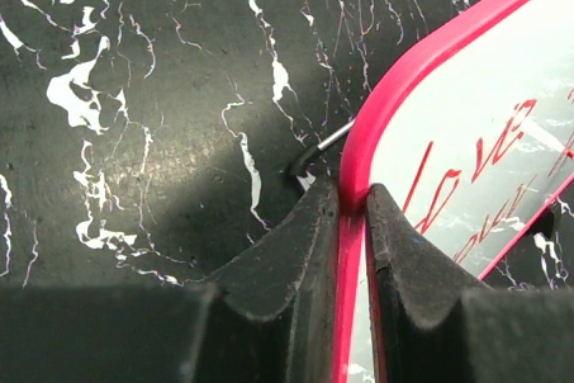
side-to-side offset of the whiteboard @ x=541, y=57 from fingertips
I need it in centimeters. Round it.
Right: 7cm

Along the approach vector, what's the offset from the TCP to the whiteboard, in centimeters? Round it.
About 6cm

